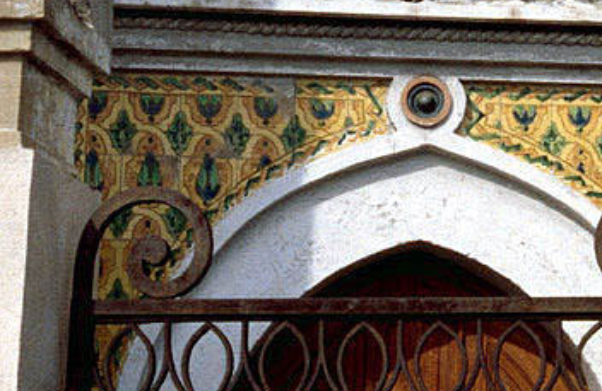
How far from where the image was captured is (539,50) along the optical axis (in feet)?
21.7

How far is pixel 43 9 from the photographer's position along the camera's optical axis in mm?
4190

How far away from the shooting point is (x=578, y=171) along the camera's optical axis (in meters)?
6.59

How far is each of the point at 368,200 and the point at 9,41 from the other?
2633 mm

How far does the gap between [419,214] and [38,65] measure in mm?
2567

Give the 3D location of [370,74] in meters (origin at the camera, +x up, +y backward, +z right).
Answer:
(0.44, -6.65, 0.25)

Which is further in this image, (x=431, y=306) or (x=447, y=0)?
(x=447, y=0)

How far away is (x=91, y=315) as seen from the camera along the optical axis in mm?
4391

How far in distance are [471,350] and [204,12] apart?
5.12 ft

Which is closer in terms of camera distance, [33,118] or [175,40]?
[33,118]

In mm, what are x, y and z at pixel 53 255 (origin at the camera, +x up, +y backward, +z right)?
(-138, -4290, -570)

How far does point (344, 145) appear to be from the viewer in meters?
6.62

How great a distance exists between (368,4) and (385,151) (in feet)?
1.74

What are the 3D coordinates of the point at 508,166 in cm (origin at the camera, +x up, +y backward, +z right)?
(11, -658, 75)

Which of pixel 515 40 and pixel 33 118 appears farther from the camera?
pixel 515 40

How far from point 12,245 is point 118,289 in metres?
2.41

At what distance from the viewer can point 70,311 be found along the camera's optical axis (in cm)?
439

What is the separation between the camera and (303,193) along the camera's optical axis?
6655 millimetres

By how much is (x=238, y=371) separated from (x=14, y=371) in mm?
2483

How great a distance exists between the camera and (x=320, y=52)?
6628 millimetres

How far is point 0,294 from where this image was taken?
4.09 metres
